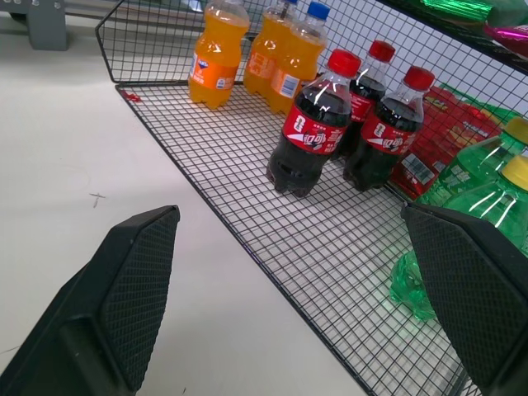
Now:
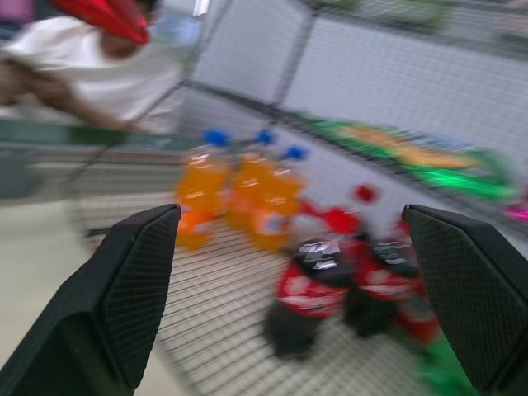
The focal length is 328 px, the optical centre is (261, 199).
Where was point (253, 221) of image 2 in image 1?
[271, 83]
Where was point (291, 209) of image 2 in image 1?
[308, 71]
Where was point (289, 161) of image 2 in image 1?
[309, 20]
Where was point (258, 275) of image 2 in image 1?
[272, 132]
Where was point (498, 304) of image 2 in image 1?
on the gripper
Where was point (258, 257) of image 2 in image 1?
[275, 119]
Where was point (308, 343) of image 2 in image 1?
[308, 180]
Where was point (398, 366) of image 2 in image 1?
[388, 212]
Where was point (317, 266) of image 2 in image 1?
[317, 105]
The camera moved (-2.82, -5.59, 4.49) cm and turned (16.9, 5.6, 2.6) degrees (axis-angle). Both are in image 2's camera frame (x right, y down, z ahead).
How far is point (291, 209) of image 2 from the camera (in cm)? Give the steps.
Match in image 1: (308, 71)
Lens distortion: small
Without the rotation = (308, 71) rotated by (-16.9, -5.6, -2.6) degrees = (270, 173)
Disparity in y = 173 - 209 = -36 px
Pixels from centre = 173 - 199 = -26 px
Depth = (focal length * move down - pixels from centre * move ahead) / disparity = (328 * (-5.59) - (-26) * 4.49) / (-36) = (-1833.52 - (-116.74)) / (-36) = -1716.78 / (-36) = 47.7 cm
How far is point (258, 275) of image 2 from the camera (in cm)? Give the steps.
Match in image 1: (272, 132)
Lens distortion: small
Without the rotation = (272, 132) rotated by (-16.9, -5.6, -2.6) degrees = (239, 230)
Disparity in y = 230 - 275 = -45 px
Pixels from centre = 230 - 199 = 31 px
Depth = (focal length * move down - pixels from centre * move ahead) / disparity = (328 * (-5.59) - 31 * 4.49) / (-45) = (-1833.52 - 139.19) / (-45) = -1972.71 / (-45) = 43.8 cm
